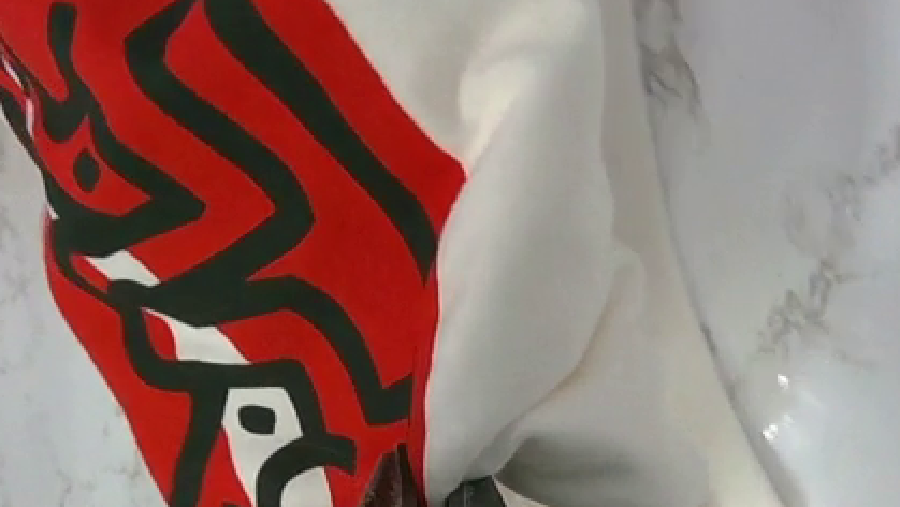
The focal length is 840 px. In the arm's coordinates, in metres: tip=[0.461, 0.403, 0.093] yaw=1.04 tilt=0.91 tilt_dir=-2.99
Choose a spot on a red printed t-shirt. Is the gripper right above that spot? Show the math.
Red printed t-shirt: at (258, 205)
Spot straight below the gripper: (635, 388)
Offset right in the picture ≈ -0.045 m
Offset up in the picture ≈ 0.047 m
Picture right, in the arm's axes = (cos(yaw), sin(yaw)) = (cos(1.04), sin(1.04)) = (0.506, 0.862)
Picture up, in the arm's axes = (-sin(yaw), cos(yaw)) = (-0.862, 0.506)
Move = offset right · picture right + offset up · picture up = -0.045 · (0.506, 0.862) + 0.047 · (-0.862, 0.506) = (-0.063, -0.015) m
New position = tip + move = (0.461, 0.403) + (-0.063, -0.015) = (0.398, 0.388) m
Length of the move = √((-0.063)² + (-0.015)²) = 0.065 m
Lined up (within 0.02 m)? 0.065 ≥ 0.02, so no
